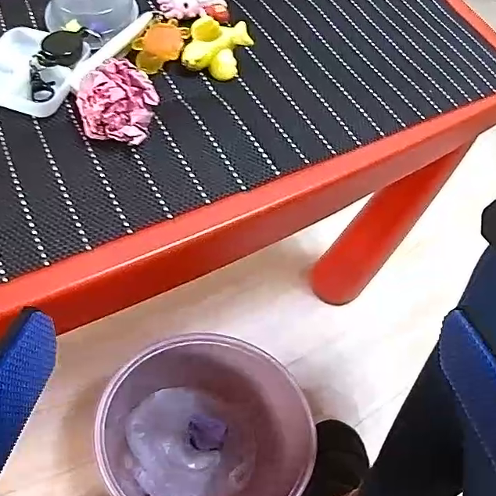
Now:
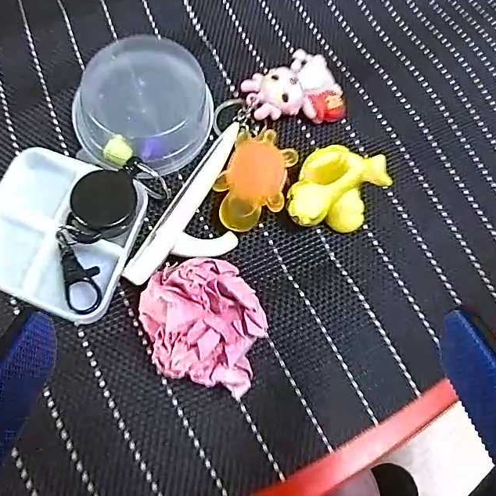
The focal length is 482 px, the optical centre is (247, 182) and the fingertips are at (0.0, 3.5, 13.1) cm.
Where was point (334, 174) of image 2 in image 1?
[212, 35]
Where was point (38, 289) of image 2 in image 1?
[13, 99]
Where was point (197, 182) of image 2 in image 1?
[120, 36]
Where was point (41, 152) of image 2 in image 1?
[22, 30]
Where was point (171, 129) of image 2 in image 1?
[107, 11]
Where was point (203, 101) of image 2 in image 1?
[129, 3]
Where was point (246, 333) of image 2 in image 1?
[145, 105]
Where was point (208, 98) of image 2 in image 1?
[134, 4]
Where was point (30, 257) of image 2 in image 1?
[9, 85]
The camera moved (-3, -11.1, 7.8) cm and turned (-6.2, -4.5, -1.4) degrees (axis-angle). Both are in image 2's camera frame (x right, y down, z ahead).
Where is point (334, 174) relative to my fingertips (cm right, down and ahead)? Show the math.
Same point in image 1: (212, 35)
Lens distortion: small
Without the rotation = (212, 35) rotated by (6.2, 4.5, 1.4) degrees = (254, -24)
Shift in y = -24 - 174 = -198 px
Pixels from centre = -24 - 182 = -206 px
Depth = (focal length · move down - pixels from centre · move ahead) / shift = (482 · (-11.1) - (-206) · 7.8) / (-198) = (-5350.2 - (-1606.8)) / (-198) = -3743.4 / (-198) = 18.9 cm
Right of the camera = (x - centre x) · depth / focal length = (334 - 247) · 18.9 / 482 = 3.4 cm
Down from the camera = (y - centre y) · depth / focal length = (174 - 182) · 18.9 / 482 = -0.3 cm
From the fingertips = (right, down, depth) - fingertips = (3.4, -0.3, 18.9) - (0.0, 3.5, 13.1) = (3.4, -3.8, 5.8) cm
Between the fingers? no
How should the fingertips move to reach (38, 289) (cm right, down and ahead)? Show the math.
Same point in image 1: (13, 99)
Lens distortion: too large to triangulate
Depth ≈ 15.4 cm
Right of the camera ≈ -7.3 cm
Down from the camera ≈ 3.7 cm
From the fingertips = (right, down, depth) - fingertips = (-7.3, 3.7, 15.4) - (0.0, 3.5, 13.1) = (-7.3, 0.2, 2.3) cm
Between the fingers? no
